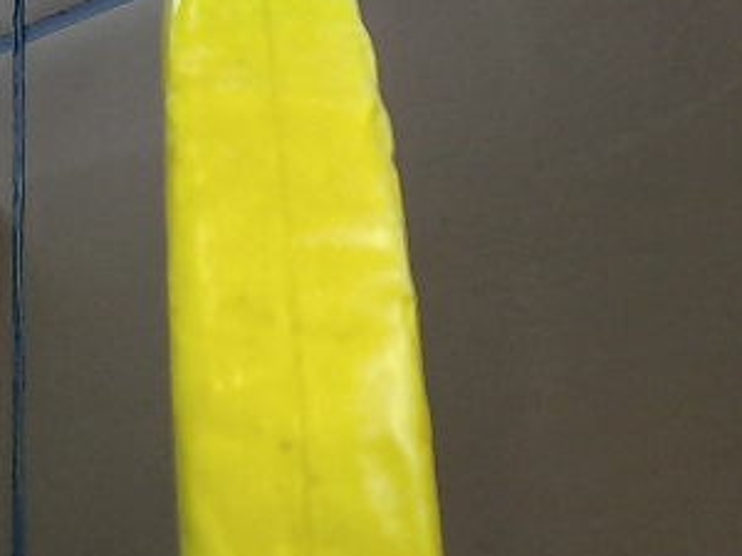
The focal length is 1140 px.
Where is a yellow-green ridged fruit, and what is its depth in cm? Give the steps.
Location: (302, 433)
Endpoints: (171, 309), (413, 297)
Size in pixels = √((413 − 171)² + (309 − 297)²) = 242 px
Real size ≈ 2.5 cm
Depth = focal length × real size / size in pixels = 1140 × 2.5 / 242 = 11.8 cm
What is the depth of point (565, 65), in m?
0.39
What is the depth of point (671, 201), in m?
0.36
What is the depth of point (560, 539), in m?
0.37
